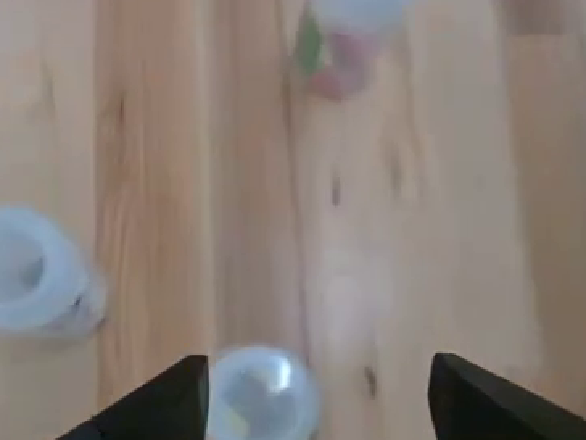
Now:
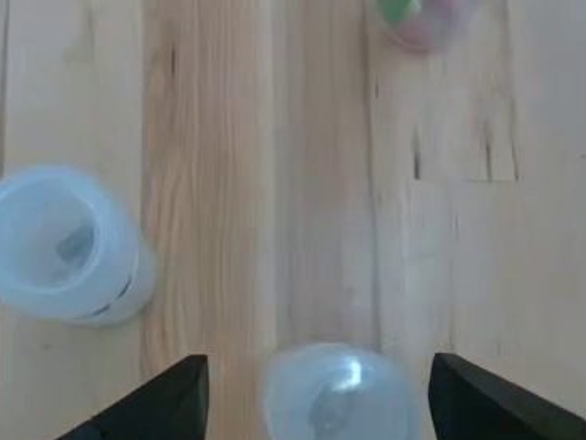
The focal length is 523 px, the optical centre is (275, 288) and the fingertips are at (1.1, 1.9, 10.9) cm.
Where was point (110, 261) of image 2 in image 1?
[58, 285]
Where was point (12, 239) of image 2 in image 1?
out of view
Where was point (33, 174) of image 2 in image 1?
out of view
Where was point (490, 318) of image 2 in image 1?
[402, 320]
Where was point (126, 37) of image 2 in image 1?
[80, 95]
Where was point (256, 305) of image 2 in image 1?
[198, 319]
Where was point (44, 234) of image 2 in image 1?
[7, 263]
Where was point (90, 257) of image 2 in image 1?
[42, 281]
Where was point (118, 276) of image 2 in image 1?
[69, 295]
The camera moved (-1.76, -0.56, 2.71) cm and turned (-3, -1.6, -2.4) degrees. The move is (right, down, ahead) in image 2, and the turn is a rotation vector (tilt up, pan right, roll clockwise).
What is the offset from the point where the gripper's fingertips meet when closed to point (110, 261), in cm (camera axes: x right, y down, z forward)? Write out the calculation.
In image 1: (58, 285)
Lens distortion: small
Without the rotation = (58, 285) rotated by (3, 1.6, 2.4) degrees = (75, 249)
Shift in x = 75 - 110 = -35 px
Pixels from centre = 75 - 275 = -200 px
Depth = (focal length × move right - pixels from centre × move ahead) / shift = (523 × (-1.76) - (-200) × 2.71) / (-35) = (-920.48 - (-542)) / (-35) = -378.48 / (-35) = 10.8 cm
Right of the camera = (x - centre x) × depth / focal length = (110 - 275) × 10.8 / 523 = -3.4 cm
Down from the camera = (y - centre y) × depth / focal length = (261 - 288) × 10.8 / 523 = -0.6 cm
From the fingertips = (right, down, depth) - fingertips = (-3.4, -0.6, 10.8) - (1.1, 1.9, 10.9) = (-4.5, -2.5, -0.1) cm
If I closed now, would that point be between the fingertips? no
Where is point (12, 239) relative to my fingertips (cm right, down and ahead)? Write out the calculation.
In image 1: out of view, so can't triangulate
Depth by eye ≈ 10.8 cm
Right of the camera = (x - centre x) × depth / focal length = (12 - 275) × 10.8 / 523 = -5.4 cm
Down from the camera = (y - centre y) × depth / focal length = (239 - 288) × 10.8 / 523 = -1.0 cm
From the fingertips = (right, down, depth) - fingertips = (-5.4, -1.0, 10.8) - (1.1, 1.9, 10.9) = (-6.5, -2.9, -0.1) cm
If I closed now, would that point be between the fingertips? no
